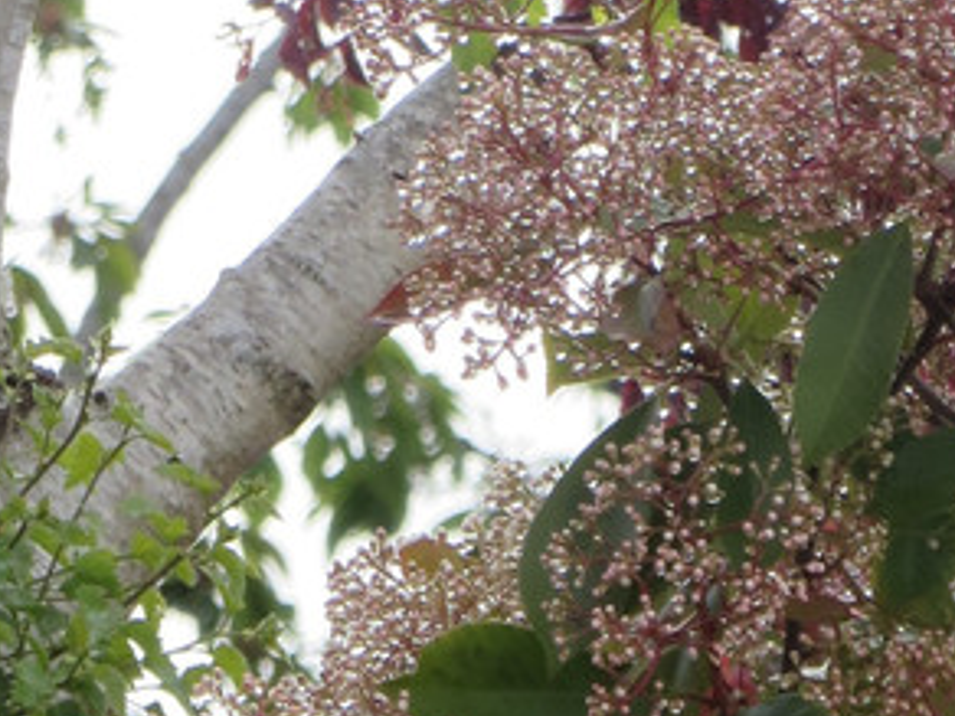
### Give your best guess for how wide the tree branch at (269, 331) is.
approximately 8cm

### Please report the distance between the lens and the tree branch at (269, 331).
approximately 195cm

